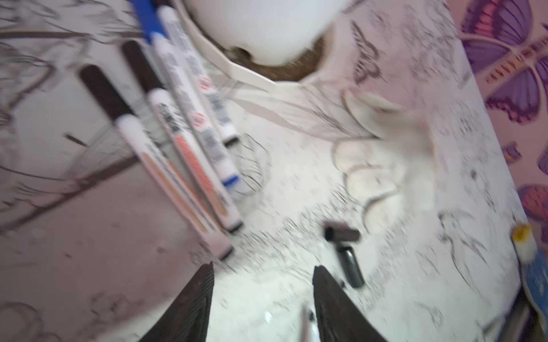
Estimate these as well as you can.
How far does the spot at pixel (76, 180) sit from the spot at pixel (192, 38) (millimetres)? -> 117 millimetres
What's the straight distance from the spot at pixel (324, 74) over to the spot at pixel (87, 18) (millimetres)? -> 205 millimetres
Is the distance from the camera to the spot at pixel (87, 18) smaller than the distance from the camera to the spot at pixel (485, 12)? Reply YES or NO. -> YES
how far is it the spot at pixel (260, 331) to the spot at pixel (111, 22)
I need it in millimetres. -> 229 millimetres
Would the spot at pixel (111, 22) be farther from the viewpoint than the spot at pixel (76, 180)? Reply YES or NO. -> YES
The spot at pixel (260, 331) or the spot at pixel (324, 74), which one's closer? -> The spot at pixel (260, 331)
what depth is the spot at pixel (192, 38) at
I need it in millimetres. -> 144 millimetres
